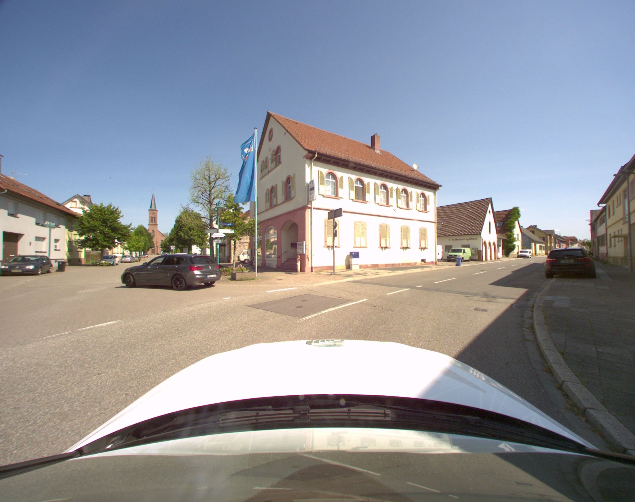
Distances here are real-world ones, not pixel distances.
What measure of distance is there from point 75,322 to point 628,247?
2687 centimetres

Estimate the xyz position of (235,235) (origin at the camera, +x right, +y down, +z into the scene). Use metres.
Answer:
(-5.66, -0.88, 15.48)

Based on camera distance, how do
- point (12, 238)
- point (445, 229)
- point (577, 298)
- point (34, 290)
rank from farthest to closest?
point (445, 229), point (12, 238), point (34, 290), point (577, 298)

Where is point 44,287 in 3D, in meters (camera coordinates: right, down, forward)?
(-13.00, 1.75, 11.13)

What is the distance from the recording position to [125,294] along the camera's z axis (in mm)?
8478

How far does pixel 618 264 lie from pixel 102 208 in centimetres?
5808

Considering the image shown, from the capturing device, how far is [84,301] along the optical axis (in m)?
7.49

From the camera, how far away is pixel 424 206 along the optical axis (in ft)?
80.5

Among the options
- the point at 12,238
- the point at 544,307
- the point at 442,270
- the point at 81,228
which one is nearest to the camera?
the point at 544,307

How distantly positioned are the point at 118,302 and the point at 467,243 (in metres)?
40.3

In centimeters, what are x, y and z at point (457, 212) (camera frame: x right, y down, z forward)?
(2310, -614, 4031)

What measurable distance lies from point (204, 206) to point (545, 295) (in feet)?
88.6

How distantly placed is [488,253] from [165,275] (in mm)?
42332

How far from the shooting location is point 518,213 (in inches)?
2111

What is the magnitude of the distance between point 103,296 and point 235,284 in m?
4.56

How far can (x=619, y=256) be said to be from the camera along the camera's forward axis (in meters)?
20.0

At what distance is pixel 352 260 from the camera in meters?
18.4

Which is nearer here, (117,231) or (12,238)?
(12,238)

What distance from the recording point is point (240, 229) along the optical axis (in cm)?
1565

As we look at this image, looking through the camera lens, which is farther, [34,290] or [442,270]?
[442,270]

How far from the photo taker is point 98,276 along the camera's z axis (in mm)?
16965

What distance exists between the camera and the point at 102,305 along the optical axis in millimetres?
6984

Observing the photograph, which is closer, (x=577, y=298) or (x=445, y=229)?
(x=577, y=298)
